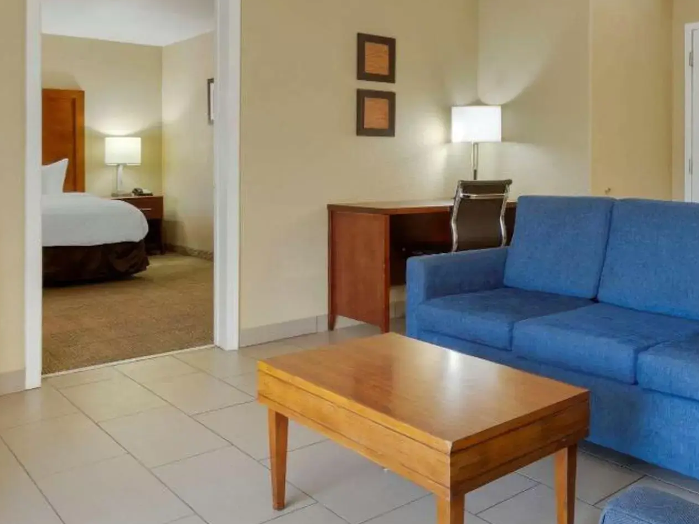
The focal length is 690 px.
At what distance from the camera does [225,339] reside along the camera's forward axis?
4360 mm

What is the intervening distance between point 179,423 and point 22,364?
101cm

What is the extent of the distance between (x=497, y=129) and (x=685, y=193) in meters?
1.56

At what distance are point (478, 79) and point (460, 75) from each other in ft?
0.59

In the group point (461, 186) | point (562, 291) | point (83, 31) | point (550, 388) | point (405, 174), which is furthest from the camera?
point (83, 31)

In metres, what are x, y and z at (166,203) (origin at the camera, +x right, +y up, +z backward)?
(-2.07, 0.75, -8.82)

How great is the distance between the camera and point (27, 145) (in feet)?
12.0

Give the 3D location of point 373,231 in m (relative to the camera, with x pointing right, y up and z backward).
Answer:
(0.17, 0.19, -4.20)

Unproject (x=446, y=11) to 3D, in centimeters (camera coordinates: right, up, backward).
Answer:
(73, 187, -495)

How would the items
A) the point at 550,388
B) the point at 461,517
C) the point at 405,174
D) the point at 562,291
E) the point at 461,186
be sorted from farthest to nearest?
the point at 405,174
the point at 461,186
the point at 562,291
the point at 550,388
the point at 461,517

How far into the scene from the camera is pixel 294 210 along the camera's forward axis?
4.47m

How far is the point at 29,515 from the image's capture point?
8.22 ft

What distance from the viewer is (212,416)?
327cm

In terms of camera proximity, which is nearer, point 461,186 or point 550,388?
point 550,388

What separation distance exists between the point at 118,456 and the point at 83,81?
6.53m

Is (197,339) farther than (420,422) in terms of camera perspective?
Yes

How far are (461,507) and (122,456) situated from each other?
164 centimetres

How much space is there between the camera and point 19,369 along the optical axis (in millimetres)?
3771

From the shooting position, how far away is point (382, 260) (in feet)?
13.6

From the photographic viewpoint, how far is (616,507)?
3.31 ft

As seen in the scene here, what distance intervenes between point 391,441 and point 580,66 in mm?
3371

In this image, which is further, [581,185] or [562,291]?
[581,185]

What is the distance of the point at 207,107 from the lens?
7.84m
